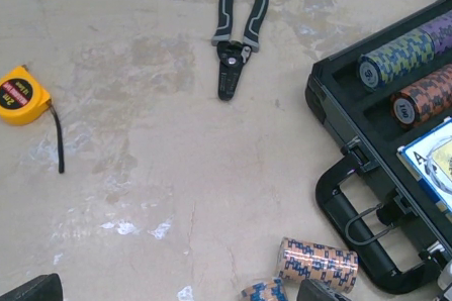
<question>How far does the tape measure located at (20,99) sit to either side of the jaws? Reply in plain English.</question>
<answer>The side offset from the fingertips to the tape measure located at (20,99) works out to 0.188 m left.</answer>
<question>What's the remaining forward stroke to the tape measure located at (20,99)? Reply in plain English.</question>
<answer>To be level with the tape measure located at (20,99), the gripper must still advance 0.326 m.</answer>
<question>How far does the pliers located at (235,52) sit from the gripper fingertips? Reply in plain English.</question>
<answer>Right now, the pliers located at (235,52) is 0.416 m from the gripper tips.</answer>
